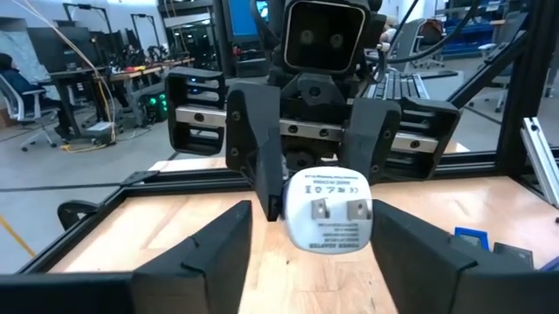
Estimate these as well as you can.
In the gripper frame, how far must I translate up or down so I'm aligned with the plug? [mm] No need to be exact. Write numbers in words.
up by thirteen millimetres

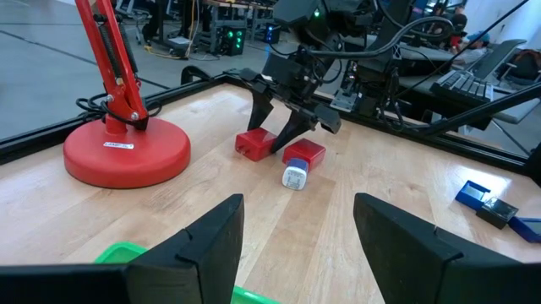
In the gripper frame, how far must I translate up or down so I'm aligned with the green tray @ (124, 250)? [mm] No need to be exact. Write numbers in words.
down by sixty-two millimetres

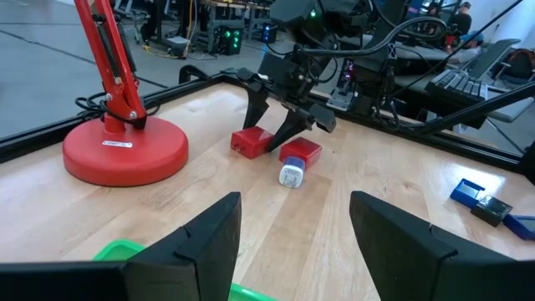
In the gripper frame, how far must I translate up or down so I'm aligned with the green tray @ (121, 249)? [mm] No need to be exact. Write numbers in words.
down by sixty-three millimetres

